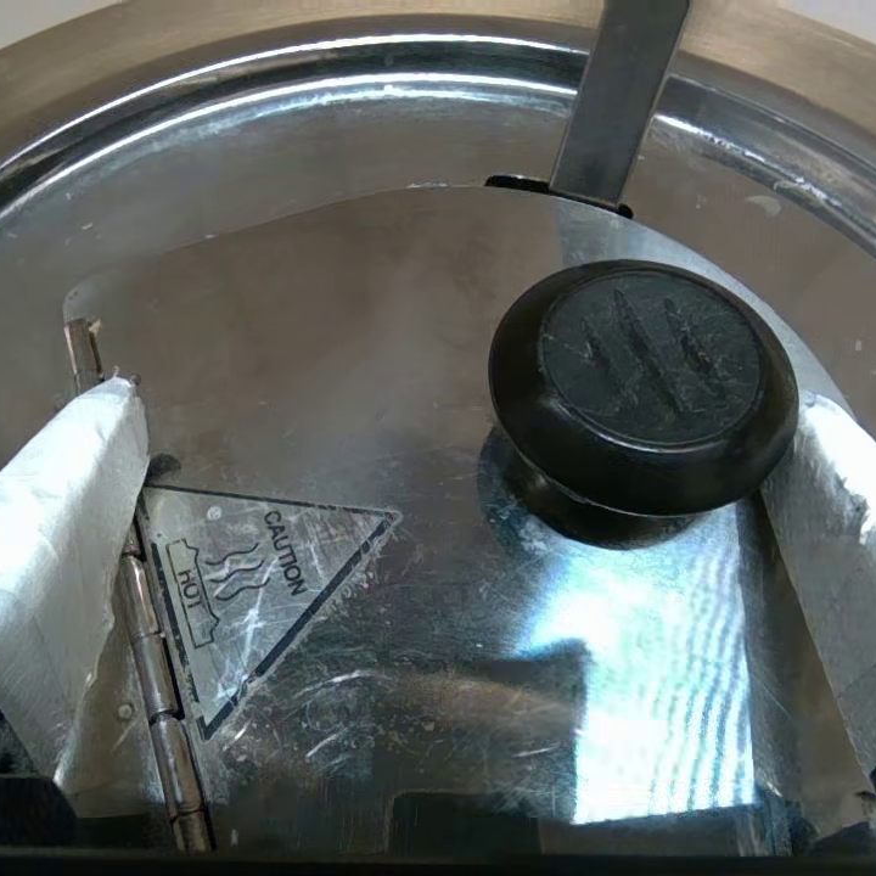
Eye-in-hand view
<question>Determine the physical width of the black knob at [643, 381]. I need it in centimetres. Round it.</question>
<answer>It measures about 3 cm.</answer>
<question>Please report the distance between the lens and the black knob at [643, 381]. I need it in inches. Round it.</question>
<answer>Somewhere near 3 in.</answer>
